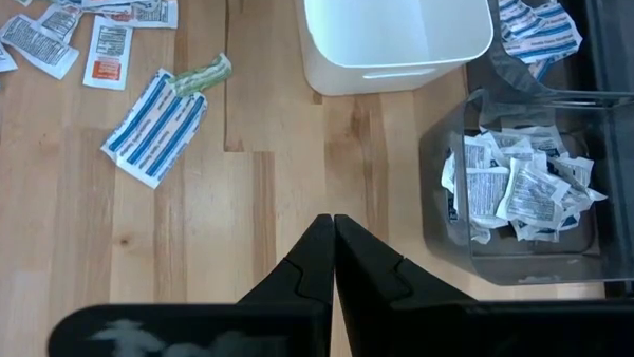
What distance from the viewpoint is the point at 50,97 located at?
274mm

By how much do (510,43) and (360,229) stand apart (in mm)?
328

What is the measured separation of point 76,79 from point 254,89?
0.148 m

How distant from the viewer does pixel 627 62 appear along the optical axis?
0.312 metres

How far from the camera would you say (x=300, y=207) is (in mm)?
299

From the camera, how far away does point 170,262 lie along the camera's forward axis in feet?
0.902

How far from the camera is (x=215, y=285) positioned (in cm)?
27.8

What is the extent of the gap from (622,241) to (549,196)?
118 millimetres

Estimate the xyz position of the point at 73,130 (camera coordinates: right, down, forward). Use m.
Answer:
(-0.201, -0.040, 0.274)

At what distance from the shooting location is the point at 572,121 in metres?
0.336

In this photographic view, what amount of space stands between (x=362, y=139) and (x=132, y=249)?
0.216m

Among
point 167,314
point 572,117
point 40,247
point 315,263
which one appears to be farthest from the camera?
point 572,117

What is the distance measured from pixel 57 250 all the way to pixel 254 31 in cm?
24.7

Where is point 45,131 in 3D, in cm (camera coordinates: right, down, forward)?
(-22.1, -3.8, 27.0)

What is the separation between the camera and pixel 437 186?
287 millimetres

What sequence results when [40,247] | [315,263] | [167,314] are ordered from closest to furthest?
1. [167,314]
2. [315,263]
3. [40,247]

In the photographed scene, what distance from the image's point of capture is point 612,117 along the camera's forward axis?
0.318 m

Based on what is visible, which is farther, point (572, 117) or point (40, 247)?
point (572, 117)

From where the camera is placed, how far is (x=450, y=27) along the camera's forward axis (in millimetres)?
304

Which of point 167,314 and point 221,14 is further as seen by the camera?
point 221,14

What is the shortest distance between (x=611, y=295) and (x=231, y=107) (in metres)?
0.403

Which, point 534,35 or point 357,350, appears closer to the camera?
point 357,350

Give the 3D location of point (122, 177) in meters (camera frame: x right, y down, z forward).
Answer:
(-0.160, 0.000, 0.276)
